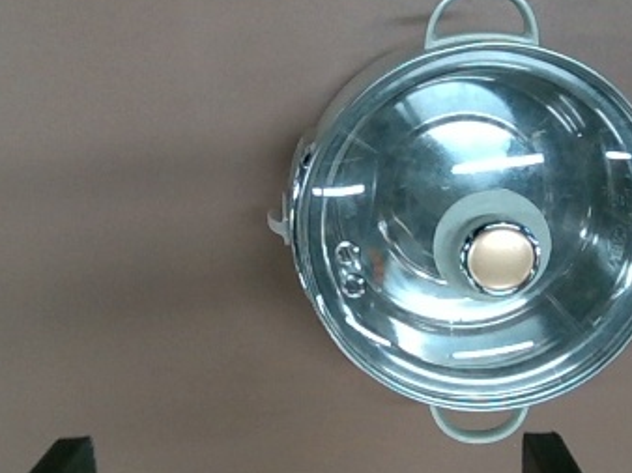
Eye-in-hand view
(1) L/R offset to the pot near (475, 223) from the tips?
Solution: 8.1 centimeters right.
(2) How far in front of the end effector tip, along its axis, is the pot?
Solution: 25.7 centimeters.
